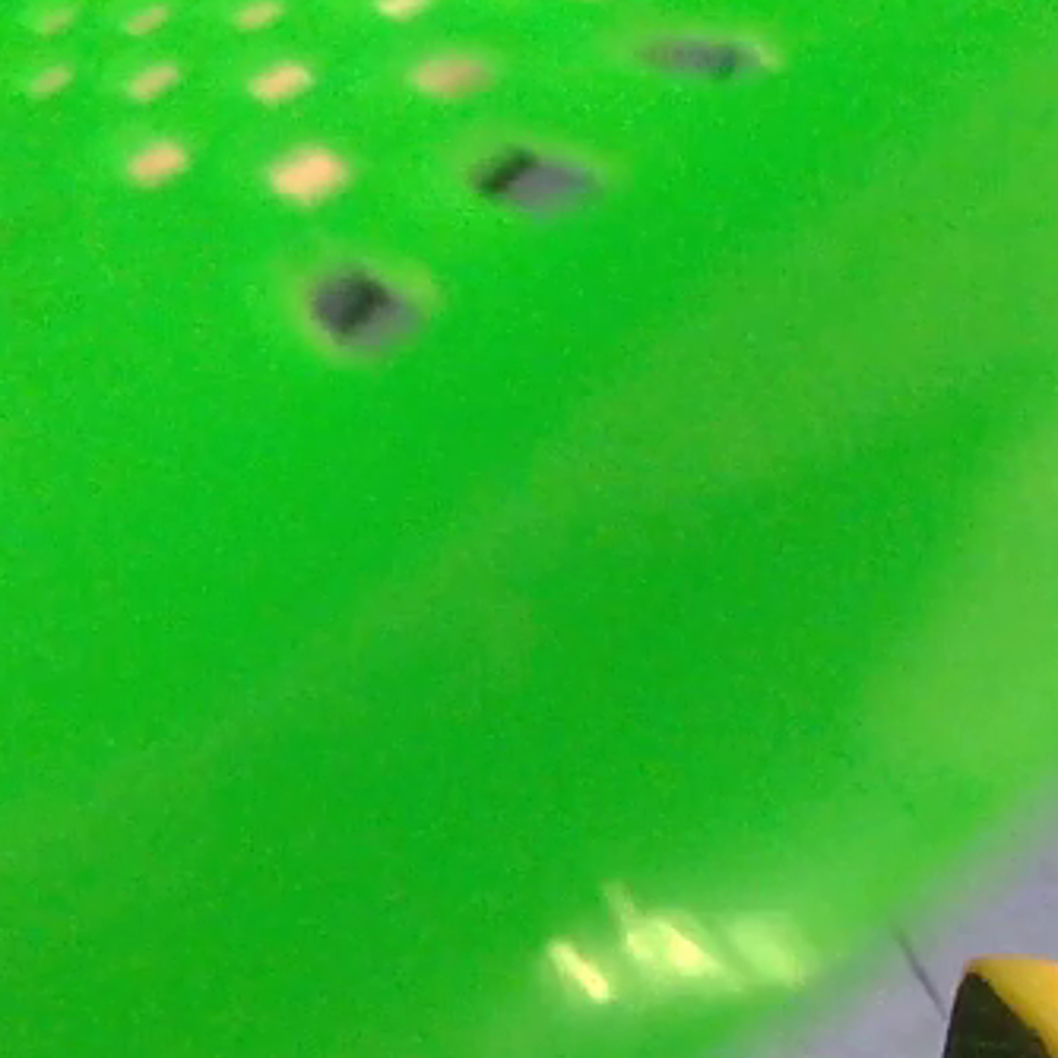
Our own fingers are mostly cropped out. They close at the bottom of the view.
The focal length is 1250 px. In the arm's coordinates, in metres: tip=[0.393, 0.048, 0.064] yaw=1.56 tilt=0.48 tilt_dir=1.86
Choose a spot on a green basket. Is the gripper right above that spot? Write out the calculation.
Green basket: at (106, 508)
Going straight down, the gripper lands at: (321, 748)
Gap right in the picture ≈ -0.019 m
Gap up in the picture ≈ 0.029 m
Picture right, in the arm's axes = (cos(yaw), sin(yaw)) = (cos(1.56), sin(1.56)) = (0.011, 1.000)
Picture up, in the arm's axes = (-sin(yaw), cos(yaw)) = (-1.000, 0.011)
Move = gap right × picture right + gap up × picture up = -0.019 × (0.011, 1.000) + 0.029 × (-1.000, 0.011) = (-0.029, -0.019) m
Target = tip + move = (0.393, 0.048) + (-0.029, -0.019) = (0.364, 0.029) m
Distance to move = √((-0.029)² + (-0.019)²) = 0.035 m
Lined up (within 0.02 m)? 0.035 ≥ 0.02, so no
